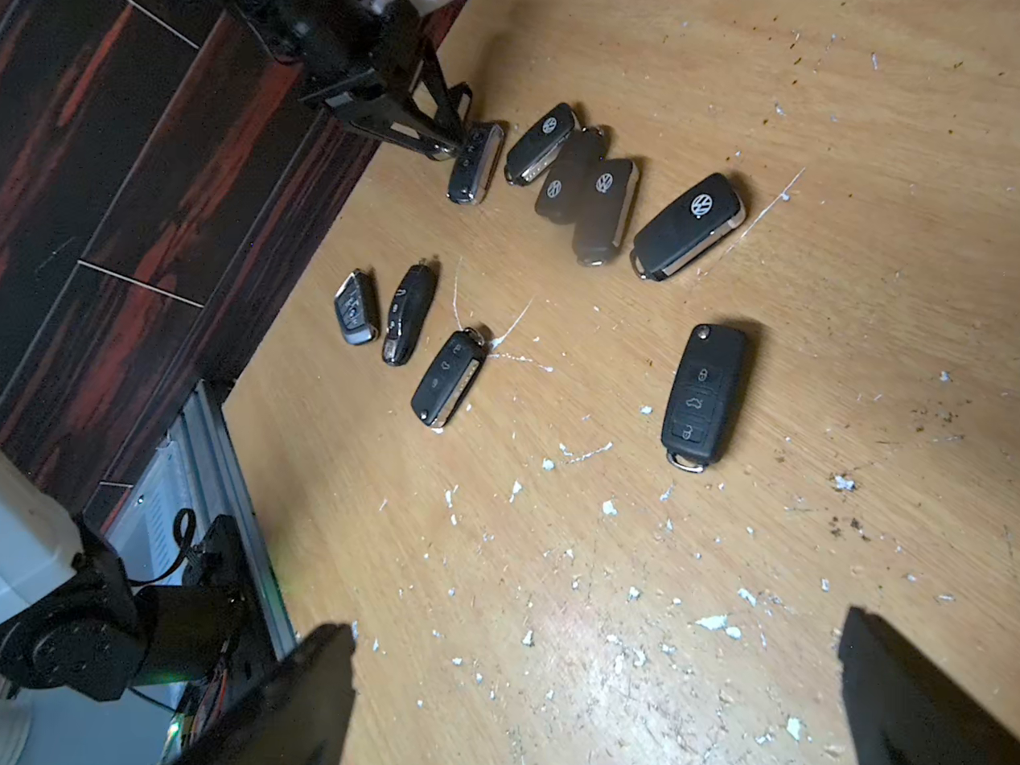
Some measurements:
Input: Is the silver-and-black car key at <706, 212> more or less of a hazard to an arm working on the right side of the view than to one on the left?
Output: more
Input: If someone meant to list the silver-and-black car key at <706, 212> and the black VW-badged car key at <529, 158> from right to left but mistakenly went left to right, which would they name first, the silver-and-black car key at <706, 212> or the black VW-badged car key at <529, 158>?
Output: the black VW-badged car key
